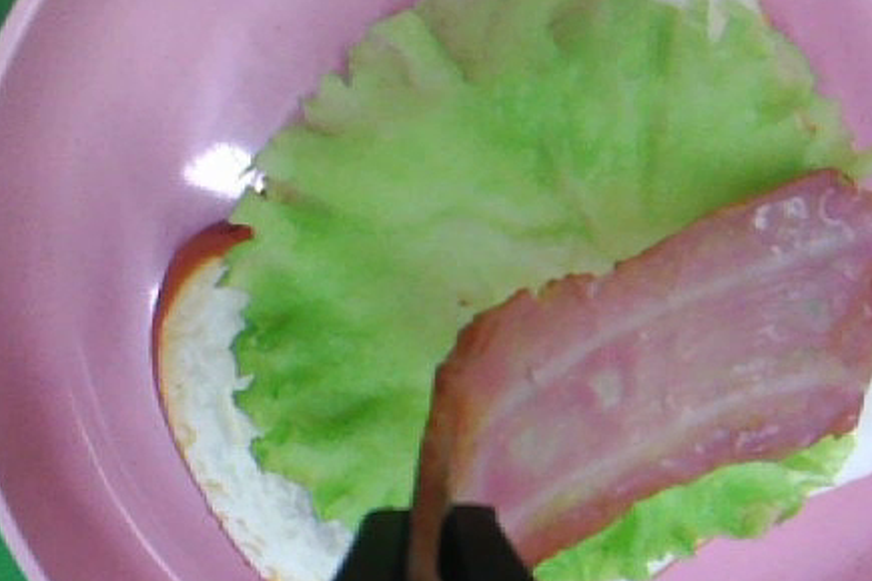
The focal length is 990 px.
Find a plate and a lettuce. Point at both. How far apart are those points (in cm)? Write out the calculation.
Plate: at (169, 33), depth ~ 17.9 cm
Lettuce: at (530, 123), depth ~ 17.0 cm
Difference in the image plane ~ 6.6 cm
Depth difference = 17.9 - 17.0 = 0.9 cm
Total distance = sqrt(difference in the image plane**2 + depth difference**2) = sqrt(6.6**2 + 0.9**2) = 6.7 cm
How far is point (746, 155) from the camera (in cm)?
17.3
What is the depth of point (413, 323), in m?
0.176
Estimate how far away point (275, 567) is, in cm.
19.2
